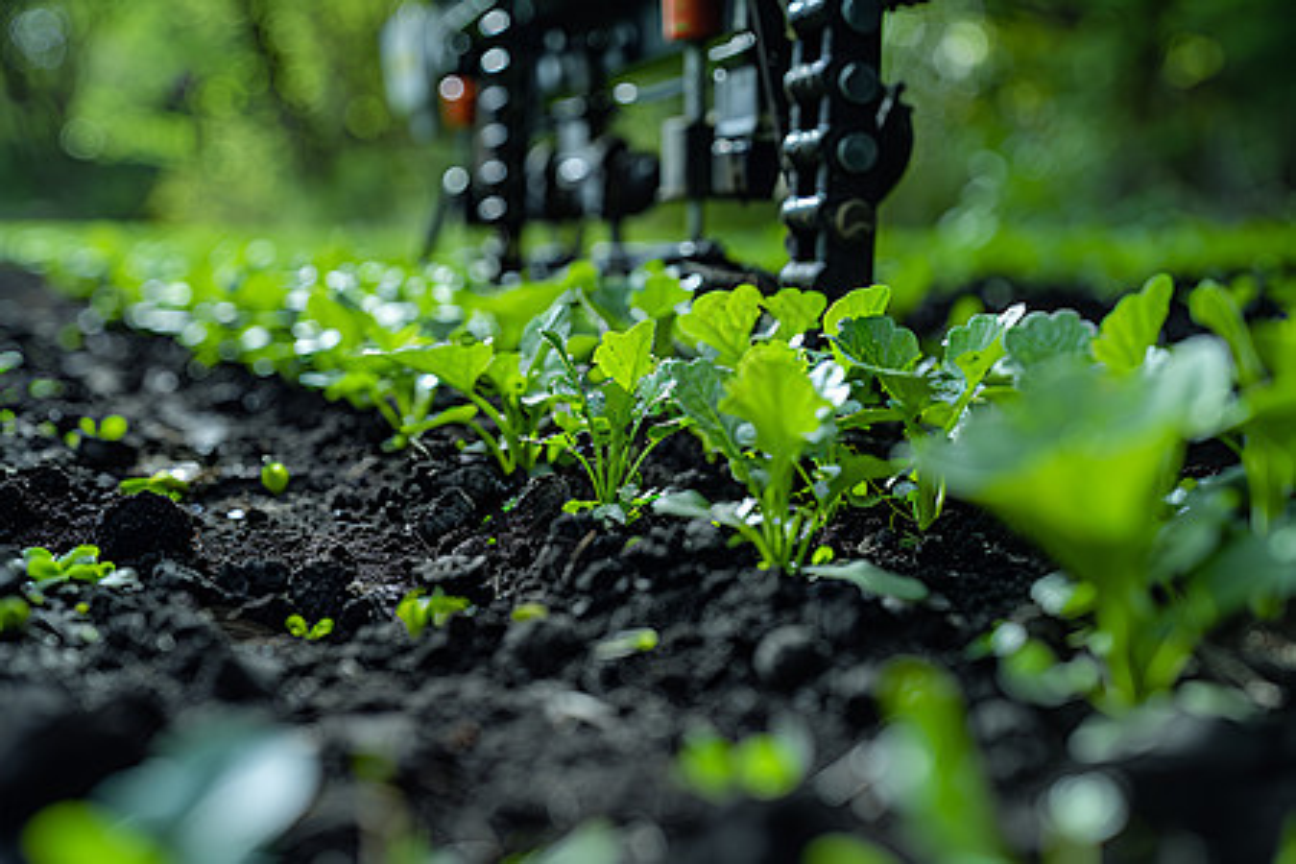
From the image, estimate how long the green sprout at (612, 416) really is. Use millimetres. No need to be exact.

96 millimeters.

What's the grasp width for the green sprout at (612, 416)? Use millimetres. No need to be exact.

64 millimeters.

I'd like to know the width of the young plant at (1098, 491). Use millimetres. No need to be exact.

93 millimeters.

I need to know which of the green sprout at (612, 416) and the young plant at (1098, 491) is farther from the camera.

The green sprout.

